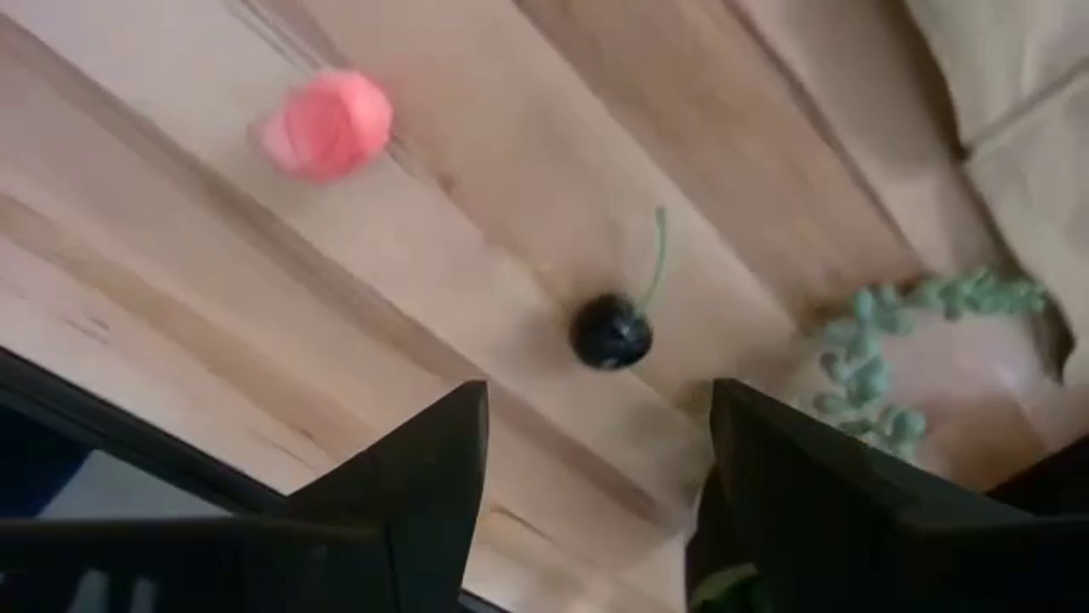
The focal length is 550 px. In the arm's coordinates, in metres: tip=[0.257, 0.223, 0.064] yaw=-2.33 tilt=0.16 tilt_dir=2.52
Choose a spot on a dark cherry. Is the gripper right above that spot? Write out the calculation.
Dark cherry: at (610, 329)
Spot straight below the gripper: (582, 247)
Error right in the image ~ 0.007 m
Error up in the image ~ -0.019 m
Image right, in the arm's axes = (cos(yaw), sin(yaw)) = (cos(-2.33), sin(-2.33)) = (-0.688, -0.725)
Image up, in the arm's axes = (-sin(yaw), cos(yaw)) = (0.725, -0.688)
Move = error right * image right + error up * image up = 0.007 * (-0.688, -0.725) + (-0.019) * (0.725, -0.688) = (-0.019, 0.008) m
Goal = tip + move = (0.257, 0.223) + (-0.019, 0.008) = (0.238, 0.231) m
Distance to move = sqrt((-0.019)**2 + 0.008**2) = 0.021 m
Lined up (within 0.02 m)? 0.021 >= 0.02, so no
